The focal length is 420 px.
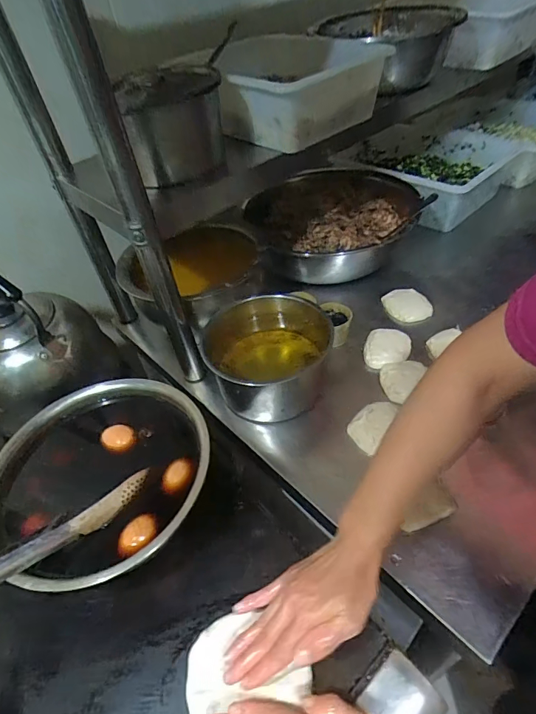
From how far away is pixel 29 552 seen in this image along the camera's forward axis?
1.383ft

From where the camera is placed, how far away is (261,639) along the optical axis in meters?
0.392

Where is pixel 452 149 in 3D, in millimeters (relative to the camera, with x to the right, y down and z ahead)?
(483, -542, 1091)

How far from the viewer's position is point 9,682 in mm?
437

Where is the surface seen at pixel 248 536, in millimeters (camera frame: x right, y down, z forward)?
(-24, 221, 513)

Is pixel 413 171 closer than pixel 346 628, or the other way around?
pixel 346 628

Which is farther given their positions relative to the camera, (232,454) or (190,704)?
(232,454)

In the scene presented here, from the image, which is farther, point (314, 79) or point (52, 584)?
point (314, 79)

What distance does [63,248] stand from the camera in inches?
38.05

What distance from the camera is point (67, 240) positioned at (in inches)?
37.57

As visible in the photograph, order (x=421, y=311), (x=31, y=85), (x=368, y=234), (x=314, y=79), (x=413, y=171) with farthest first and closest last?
(x=413, y=171)
(x=368, y=234)
(x=421, y=311)
(x=31, y=85)
(x=314, y=79)

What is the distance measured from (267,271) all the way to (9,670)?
0.683 m

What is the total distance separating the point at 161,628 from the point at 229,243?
634 mm

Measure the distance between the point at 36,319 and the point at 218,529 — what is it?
14.21 inches

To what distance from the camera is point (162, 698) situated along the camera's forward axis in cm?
41.4

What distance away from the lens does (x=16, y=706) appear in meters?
0.422

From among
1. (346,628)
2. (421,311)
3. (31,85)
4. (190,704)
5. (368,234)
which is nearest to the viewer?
(346,628)

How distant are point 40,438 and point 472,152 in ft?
3.758

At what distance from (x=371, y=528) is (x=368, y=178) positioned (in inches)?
32.29

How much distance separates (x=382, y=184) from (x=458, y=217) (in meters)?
0.194

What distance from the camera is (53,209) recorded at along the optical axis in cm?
86.9

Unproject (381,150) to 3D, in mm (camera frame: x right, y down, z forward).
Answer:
(312, -571, 1151)

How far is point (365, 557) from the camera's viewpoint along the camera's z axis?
0.392 meters
